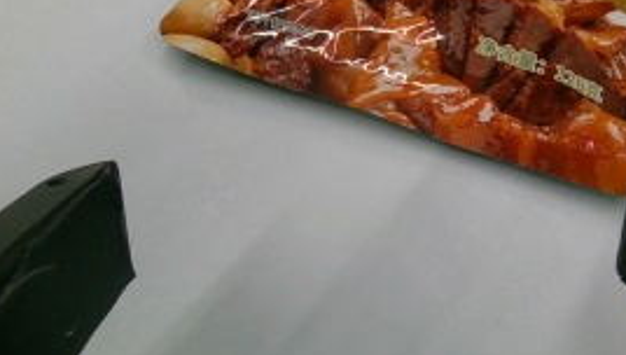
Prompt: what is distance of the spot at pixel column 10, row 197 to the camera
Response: Roughly 5.8 inches from the viewpoint.

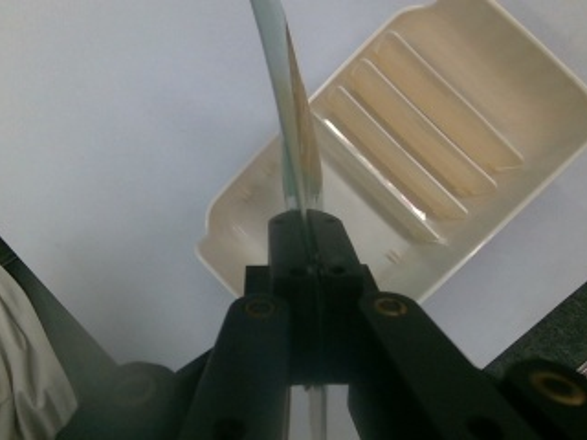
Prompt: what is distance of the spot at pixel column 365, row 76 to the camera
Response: Roughly 11.4 inches from the viewpoint.

